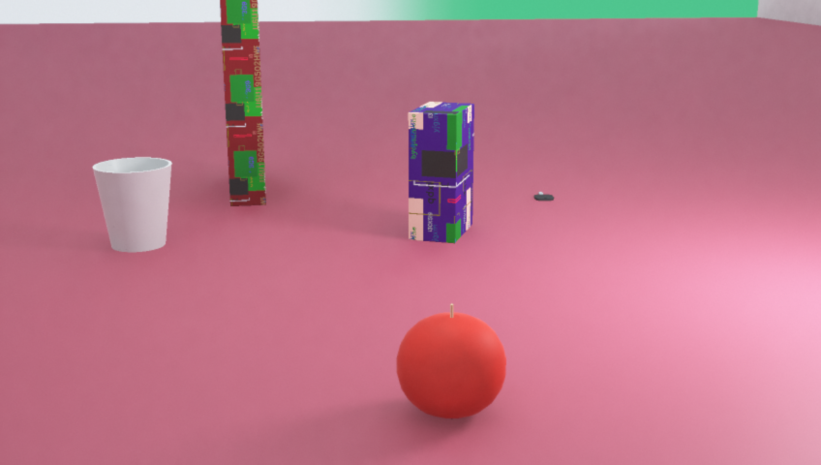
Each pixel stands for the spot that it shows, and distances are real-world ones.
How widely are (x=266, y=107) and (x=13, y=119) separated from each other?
55.4 centimetres

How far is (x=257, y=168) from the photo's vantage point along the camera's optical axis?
1.390 metres

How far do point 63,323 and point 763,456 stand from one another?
0.639 metres

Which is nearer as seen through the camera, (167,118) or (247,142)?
(247,142)

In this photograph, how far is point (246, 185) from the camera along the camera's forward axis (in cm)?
139.4

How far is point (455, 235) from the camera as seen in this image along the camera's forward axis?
121.4 centimetres

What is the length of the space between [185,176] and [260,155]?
0.253 meters

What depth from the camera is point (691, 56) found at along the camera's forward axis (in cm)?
346.0

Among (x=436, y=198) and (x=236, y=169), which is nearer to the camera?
(x=436, y=198)

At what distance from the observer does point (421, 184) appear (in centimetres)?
120.8

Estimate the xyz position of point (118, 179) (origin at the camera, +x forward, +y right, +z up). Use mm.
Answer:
(1147, -337, 61)

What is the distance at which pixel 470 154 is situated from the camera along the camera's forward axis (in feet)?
4.123

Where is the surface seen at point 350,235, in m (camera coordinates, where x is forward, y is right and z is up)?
(1.250, -0.075, -0.004)

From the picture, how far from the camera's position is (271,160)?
1716 mm

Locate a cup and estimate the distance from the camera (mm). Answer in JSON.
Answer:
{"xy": [135, 201], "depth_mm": 1159}

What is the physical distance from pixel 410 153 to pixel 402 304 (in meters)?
0.261

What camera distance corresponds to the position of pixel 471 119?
49.11 inches

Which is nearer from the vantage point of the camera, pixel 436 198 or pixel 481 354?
pixel 481 354
